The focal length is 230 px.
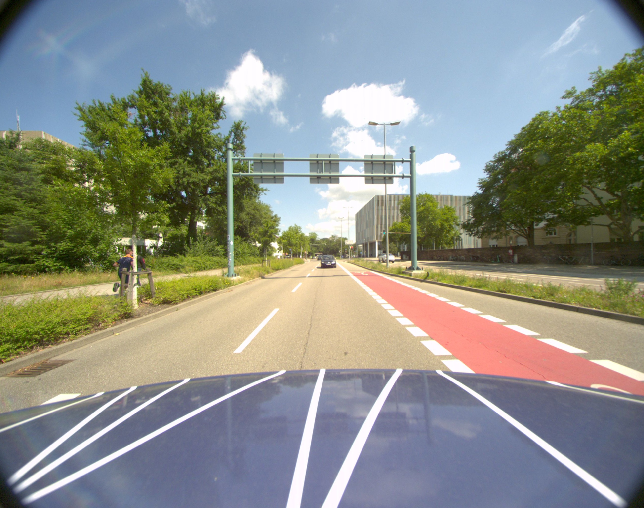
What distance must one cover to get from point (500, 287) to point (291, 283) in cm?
974

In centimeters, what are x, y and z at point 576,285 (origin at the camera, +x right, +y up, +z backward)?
(1209, -140, -1081)

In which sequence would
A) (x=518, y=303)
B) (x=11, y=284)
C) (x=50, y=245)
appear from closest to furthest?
(x=518, y=303), (x=11, y=284), (x=50, y=245)

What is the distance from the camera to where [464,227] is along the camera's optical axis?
3286cm

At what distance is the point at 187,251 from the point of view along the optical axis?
22.4 meters

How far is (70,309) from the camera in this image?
4877 millimetres

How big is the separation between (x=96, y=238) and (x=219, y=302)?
1092 centimetres

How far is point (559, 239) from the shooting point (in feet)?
132

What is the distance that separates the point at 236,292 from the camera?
34.7 ft

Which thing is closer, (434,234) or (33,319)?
(33,319)

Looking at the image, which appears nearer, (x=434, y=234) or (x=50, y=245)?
(x=50, y=245)

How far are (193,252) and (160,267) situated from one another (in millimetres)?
3684

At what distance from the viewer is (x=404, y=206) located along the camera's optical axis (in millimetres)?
57829

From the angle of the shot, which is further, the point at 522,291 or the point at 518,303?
the point at 522,291

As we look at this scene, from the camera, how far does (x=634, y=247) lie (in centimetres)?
1976

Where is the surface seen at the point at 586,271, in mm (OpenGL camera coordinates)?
(20416, -1156, -17524)

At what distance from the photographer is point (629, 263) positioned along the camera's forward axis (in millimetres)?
19611

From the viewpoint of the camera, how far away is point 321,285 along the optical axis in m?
12.0

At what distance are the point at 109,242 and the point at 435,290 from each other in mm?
17736

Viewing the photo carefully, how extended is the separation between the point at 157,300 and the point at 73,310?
1.85 m

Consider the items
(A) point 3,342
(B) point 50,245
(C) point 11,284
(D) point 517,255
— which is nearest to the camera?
(A) point 3,342

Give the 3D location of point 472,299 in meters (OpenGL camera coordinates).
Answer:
(4.89, -1.41, -7.39)

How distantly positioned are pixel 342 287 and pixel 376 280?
3062 mm
